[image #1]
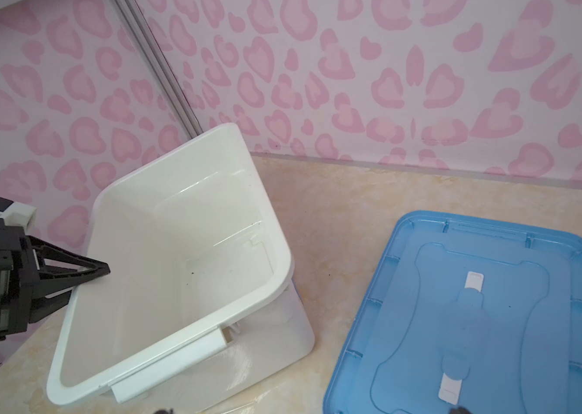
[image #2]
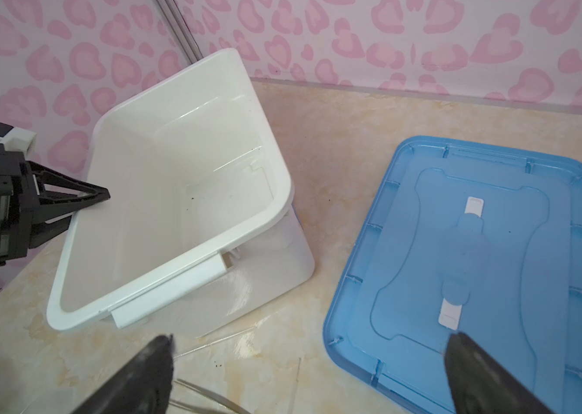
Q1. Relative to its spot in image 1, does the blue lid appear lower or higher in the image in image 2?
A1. higher

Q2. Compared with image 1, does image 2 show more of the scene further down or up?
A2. down

